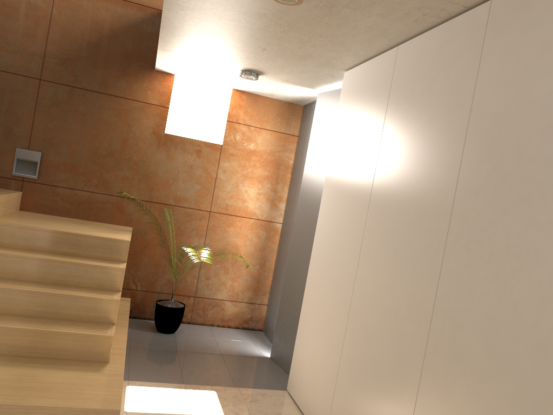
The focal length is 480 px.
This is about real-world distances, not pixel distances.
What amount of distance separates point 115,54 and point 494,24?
146 inches

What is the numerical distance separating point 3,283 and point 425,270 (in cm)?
278

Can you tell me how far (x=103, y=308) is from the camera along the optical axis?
3.39 meters

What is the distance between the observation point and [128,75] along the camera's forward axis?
15.6 feet

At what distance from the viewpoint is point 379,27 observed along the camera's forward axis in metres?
2.70

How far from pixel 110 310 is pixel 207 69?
230 centimetres

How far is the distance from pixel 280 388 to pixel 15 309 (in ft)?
6.62

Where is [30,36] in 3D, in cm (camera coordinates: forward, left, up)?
(448, 230, 160)

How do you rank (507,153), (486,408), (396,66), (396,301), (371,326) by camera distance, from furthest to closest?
1. (396,66)
2. (371,326)
3. (396,301)
4. (507,153)
5. (486,408)

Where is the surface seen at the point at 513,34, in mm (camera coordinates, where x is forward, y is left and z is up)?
(1943, -961, 702)

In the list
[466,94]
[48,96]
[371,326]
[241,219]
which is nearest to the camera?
[466,94]

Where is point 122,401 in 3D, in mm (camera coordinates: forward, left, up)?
(3060, 982, -1237)

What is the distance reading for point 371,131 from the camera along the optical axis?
9.97ft

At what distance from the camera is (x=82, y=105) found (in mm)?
4642

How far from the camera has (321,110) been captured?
4.32 metres

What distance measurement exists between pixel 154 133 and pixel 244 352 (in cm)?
233

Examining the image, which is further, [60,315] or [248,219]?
[248,219]

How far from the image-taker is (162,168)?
192 inches

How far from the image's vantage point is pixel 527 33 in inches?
73.5

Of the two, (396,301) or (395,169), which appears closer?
(396,301)

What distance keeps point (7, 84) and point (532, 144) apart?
176 inches

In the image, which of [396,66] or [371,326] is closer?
[371,326]

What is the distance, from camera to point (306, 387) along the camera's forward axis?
11.0ft
